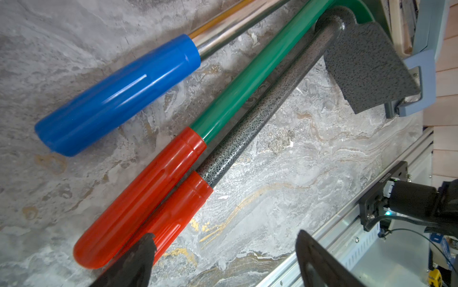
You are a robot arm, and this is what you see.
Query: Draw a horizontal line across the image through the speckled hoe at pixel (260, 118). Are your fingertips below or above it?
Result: below
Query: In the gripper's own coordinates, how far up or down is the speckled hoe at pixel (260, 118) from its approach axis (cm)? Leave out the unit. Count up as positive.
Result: 4.2
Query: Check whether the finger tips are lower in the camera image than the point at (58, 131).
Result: yes
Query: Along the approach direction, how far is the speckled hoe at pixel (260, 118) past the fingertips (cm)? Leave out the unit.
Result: 8.4
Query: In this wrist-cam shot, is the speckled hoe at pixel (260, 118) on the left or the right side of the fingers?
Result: right
